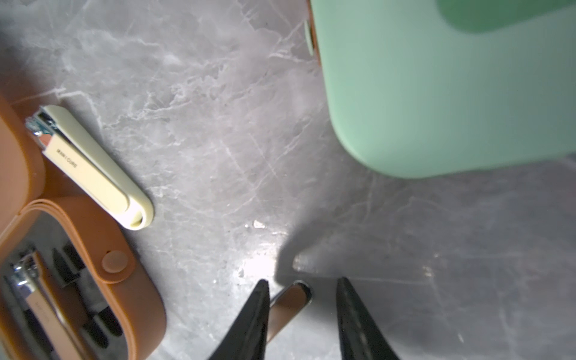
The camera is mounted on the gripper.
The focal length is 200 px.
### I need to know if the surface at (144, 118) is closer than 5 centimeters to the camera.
No.

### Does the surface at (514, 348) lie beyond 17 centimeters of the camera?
No.

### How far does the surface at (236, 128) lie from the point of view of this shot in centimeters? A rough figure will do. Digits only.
9

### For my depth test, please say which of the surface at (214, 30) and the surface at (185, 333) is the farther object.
surface at (185, 333)

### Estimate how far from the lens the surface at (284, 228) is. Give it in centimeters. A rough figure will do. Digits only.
9

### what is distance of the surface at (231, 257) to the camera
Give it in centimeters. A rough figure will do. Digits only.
9

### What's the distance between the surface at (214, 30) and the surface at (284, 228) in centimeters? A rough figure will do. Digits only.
8

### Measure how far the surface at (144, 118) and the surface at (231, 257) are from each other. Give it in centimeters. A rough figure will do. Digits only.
7

